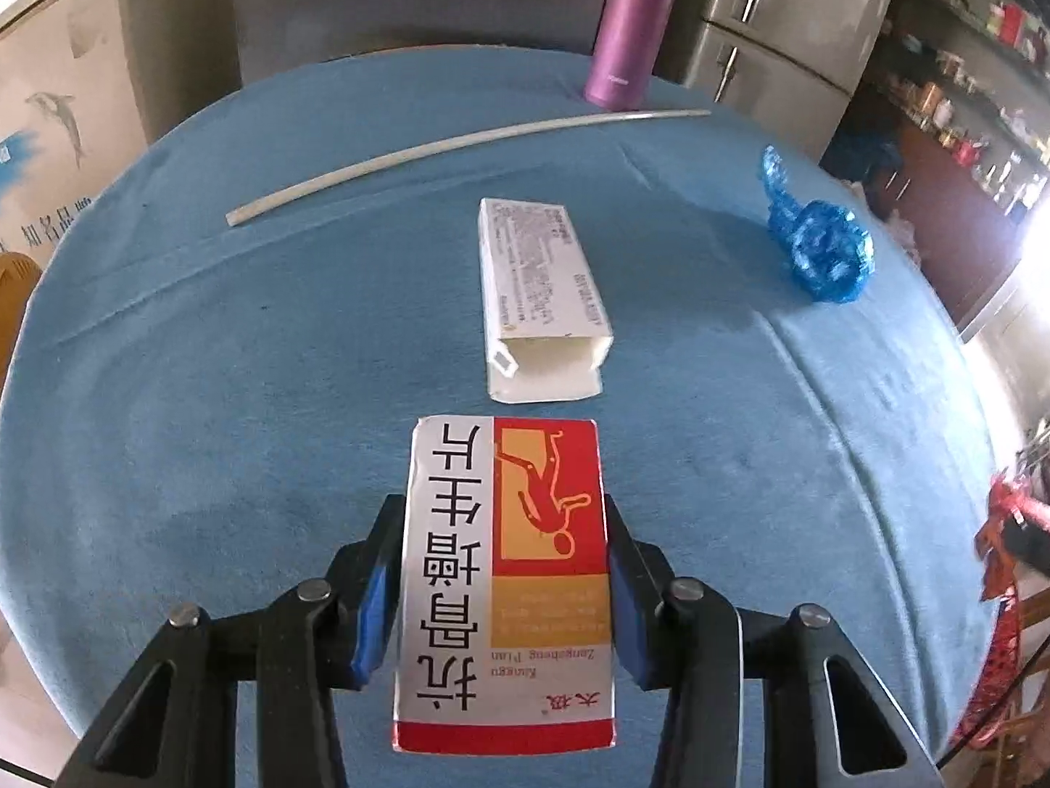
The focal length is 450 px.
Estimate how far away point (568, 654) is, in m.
0.08
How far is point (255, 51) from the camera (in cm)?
43.8
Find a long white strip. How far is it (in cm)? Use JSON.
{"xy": [460, 144], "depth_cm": 27.0}
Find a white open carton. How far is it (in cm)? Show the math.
Position in the image: (539, 300)
Opposite edges: (482, 302), (600, 295)
Span in the image = sqrt((600 - 482)^2 + (302 - 295)^2) = 118 px
Real span: about 4.8 cm
Distance from the camera = focal length * real span / span in the image = 450 * 4.8 / 118 = 18.3 cm
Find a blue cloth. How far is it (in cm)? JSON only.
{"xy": [242, 366], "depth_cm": 15.7}
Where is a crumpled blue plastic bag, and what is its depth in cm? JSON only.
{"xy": [819, 242], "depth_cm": 22.2}
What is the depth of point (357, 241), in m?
0.20
